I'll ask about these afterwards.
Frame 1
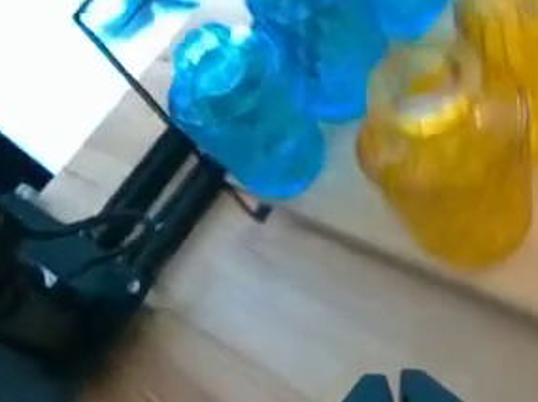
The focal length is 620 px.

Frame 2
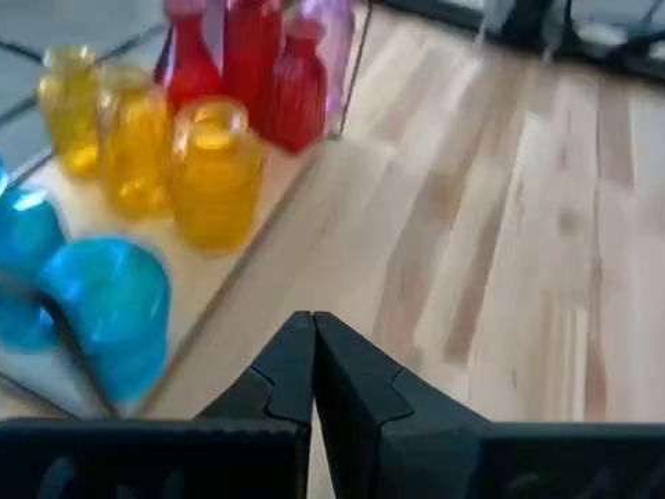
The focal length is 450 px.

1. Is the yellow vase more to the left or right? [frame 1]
right
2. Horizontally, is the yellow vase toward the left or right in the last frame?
left
